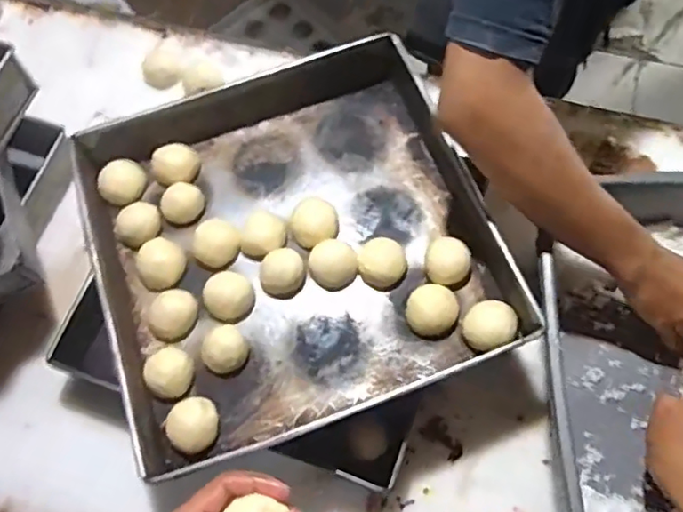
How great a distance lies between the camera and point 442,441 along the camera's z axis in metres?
0.670

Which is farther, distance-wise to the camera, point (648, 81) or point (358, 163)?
point (648, 81)

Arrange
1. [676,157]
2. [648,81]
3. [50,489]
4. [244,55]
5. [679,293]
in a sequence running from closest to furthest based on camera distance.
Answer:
[679,293] → [50,489] → [676,157] → [244,55] → [648,81]

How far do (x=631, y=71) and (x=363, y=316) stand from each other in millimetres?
1881

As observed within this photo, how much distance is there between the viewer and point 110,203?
28.81 inches

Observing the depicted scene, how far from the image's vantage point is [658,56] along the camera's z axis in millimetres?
2165

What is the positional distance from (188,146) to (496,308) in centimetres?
42.9

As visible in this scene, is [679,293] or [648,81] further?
[648,81]

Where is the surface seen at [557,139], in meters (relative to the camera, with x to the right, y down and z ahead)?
(0.203, -0.110, 0.549)

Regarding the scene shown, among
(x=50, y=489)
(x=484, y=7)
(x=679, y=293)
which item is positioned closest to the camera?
(x=484, y=7)

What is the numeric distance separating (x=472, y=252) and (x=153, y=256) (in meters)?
0.371

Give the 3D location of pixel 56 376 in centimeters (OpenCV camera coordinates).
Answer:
(-35.2, 14.9, 72.1)

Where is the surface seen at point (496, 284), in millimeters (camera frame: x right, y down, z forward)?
(178, 33, 668)

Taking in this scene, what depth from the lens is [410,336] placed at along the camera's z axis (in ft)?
2.152

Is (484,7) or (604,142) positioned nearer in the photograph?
(484,7)

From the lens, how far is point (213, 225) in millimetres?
675

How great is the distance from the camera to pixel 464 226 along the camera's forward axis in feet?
2.270

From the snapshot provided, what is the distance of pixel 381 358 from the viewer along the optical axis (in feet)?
2.122

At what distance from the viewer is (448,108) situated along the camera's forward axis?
540 millimetres

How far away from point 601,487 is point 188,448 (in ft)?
1.476

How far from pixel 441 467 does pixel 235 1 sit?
2212 mm

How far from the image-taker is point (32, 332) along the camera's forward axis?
0.770 m

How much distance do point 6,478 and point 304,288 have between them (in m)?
0.419
